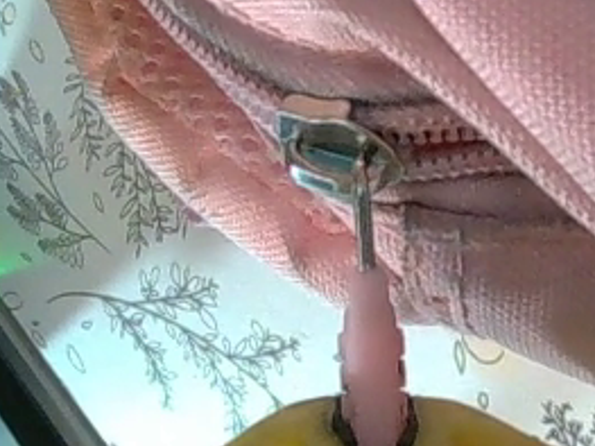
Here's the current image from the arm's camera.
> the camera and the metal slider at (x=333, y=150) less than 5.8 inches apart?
yes
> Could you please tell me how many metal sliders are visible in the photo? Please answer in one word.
One
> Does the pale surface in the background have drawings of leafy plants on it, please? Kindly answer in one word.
Yes
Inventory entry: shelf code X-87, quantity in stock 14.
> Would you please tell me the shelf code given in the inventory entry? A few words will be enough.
Shelf code X-87
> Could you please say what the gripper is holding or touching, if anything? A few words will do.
A pink zipper pull
